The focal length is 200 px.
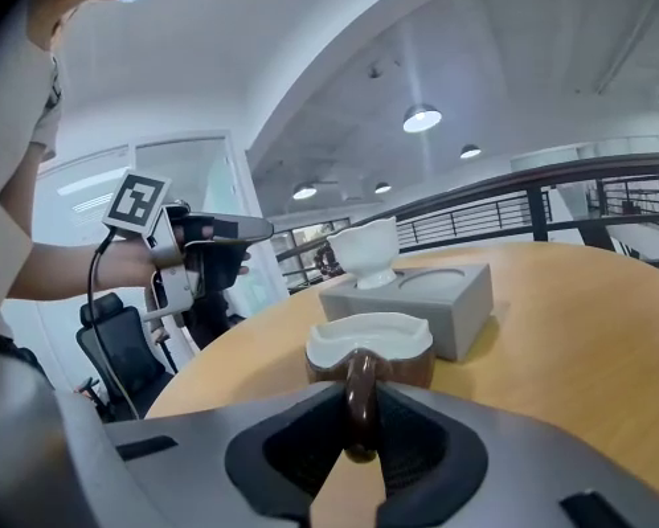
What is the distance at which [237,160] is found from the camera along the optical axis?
187.6 centimetres

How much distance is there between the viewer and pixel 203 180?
179.7 centimetres

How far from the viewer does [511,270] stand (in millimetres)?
308

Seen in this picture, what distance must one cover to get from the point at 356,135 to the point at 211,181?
145.74 inches

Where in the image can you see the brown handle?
[360,402]

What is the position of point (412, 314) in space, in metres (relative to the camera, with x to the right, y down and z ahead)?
(0.081, 0.049, 0.182)

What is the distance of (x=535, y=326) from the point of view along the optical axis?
14.5 centimetres

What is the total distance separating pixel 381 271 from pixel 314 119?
4184mm

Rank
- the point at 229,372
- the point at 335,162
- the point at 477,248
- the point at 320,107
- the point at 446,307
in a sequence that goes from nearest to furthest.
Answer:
the point at 446,307
the point at 229,372
the point at 477,248
the point at 320,107
the point at 335,162

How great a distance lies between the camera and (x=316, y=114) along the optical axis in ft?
10.81

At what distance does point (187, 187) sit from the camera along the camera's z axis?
67.73 inches

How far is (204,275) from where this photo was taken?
245mm

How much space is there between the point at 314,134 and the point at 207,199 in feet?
9.99

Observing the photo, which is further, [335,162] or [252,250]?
[335,162]

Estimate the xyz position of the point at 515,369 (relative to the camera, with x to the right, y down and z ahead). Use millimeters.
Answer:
(156, 88, 111)

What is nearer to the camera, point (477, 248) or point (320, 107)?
point (477, 248)

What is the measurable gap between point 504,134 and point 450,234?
322.1 cm

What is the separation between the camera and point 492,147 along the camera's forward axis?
3704 mm
